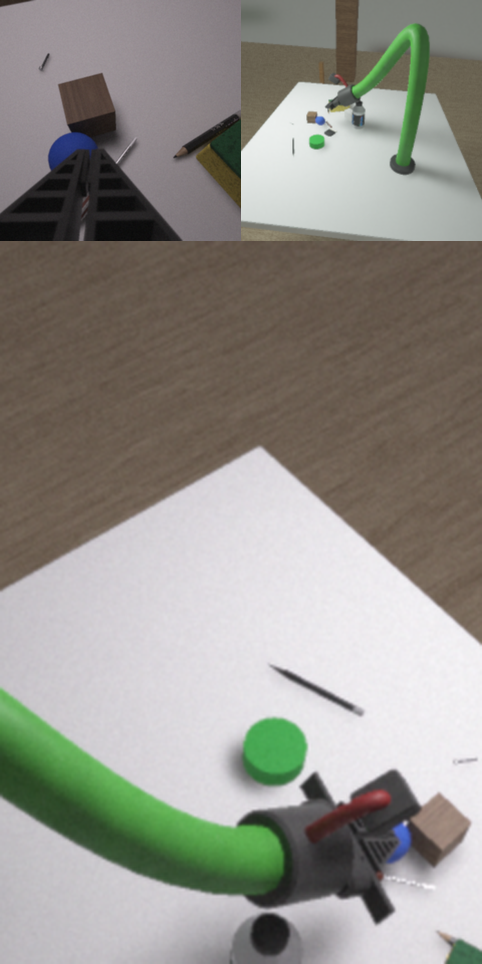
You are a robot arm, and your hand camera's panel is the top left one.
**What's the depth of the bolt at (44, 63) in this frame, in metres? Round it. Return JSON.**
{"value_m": 0.25}

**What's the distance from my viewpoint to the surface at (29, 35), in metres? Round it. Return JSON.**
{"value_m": 0.27}

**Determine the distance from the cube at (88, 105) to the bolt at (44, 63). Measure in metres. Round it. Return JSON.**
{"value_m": 0.10}

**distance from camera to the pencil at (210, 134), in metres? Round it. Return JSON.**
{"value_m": 0.21}

